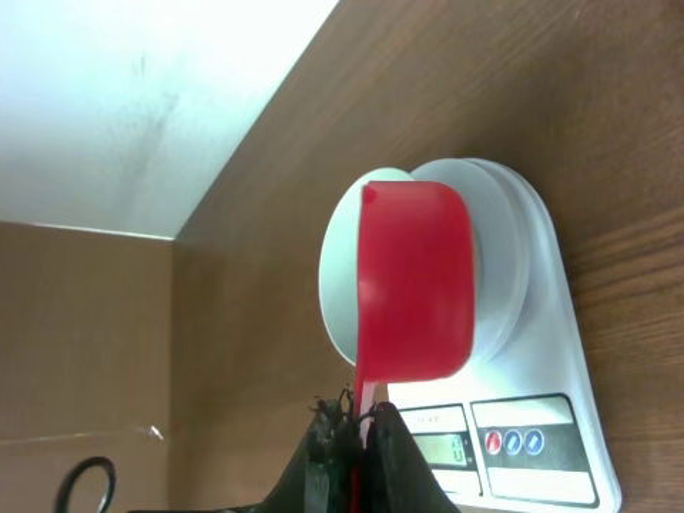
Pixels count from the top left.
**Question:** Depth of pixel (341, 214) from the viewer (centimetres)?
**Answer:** 31.4 cm

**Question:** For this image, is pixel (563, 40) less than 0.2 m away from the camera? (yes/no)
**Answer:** no

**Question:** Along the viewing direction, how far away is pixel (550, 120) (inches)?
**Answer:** 11.0 in

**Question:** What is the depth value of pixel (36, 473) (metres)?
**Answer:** 0.811 m

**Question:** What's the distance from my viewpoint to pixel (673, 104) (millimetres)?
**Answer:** 221 mm

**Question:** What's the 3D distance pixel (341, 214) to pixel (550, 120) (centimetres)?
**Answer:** 14.6 cm

